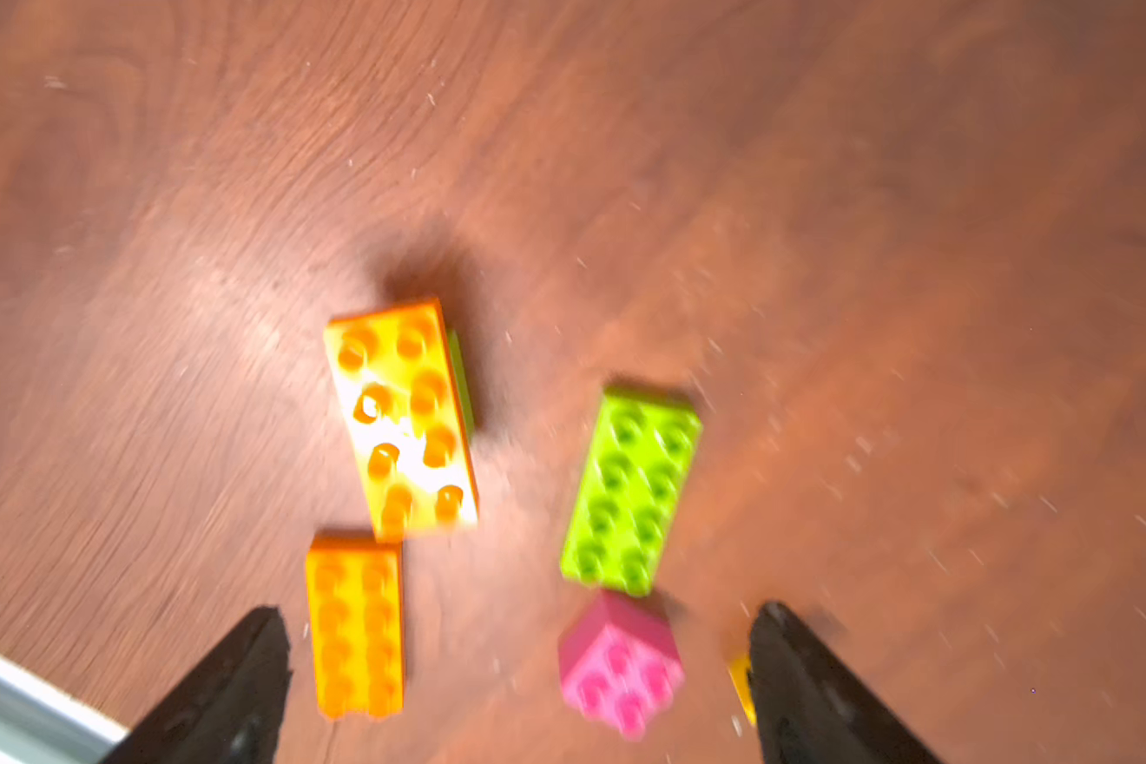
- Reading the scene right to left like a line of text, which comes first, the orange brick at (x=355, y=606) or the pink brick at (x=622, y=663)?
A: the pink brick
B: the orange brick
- A
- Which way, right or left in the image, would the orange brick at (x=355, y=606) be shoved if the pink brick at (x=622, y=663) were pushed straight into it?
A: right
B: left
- B
